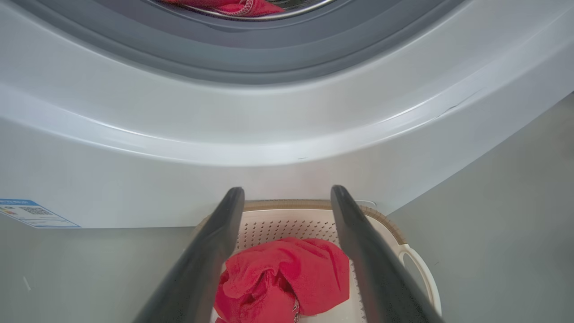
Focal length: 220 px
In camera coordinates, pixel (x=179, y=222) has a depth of 36 centimetres.
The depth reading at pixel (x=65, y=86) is 15 centimetres.
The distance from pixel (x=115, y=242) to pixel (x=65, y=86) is 31 centimetres.
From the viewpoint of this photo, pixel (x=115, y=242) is 37 centimetres away.
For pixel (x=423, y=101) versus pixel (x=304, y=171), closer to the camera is pixel (x=423, y=101).
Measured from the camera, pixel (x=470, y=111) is 20 centimetres away.
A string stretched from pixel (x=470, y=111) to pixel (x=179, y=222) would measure 41 centimetres.
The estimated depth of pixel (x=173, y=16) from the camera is 17 centimetres.
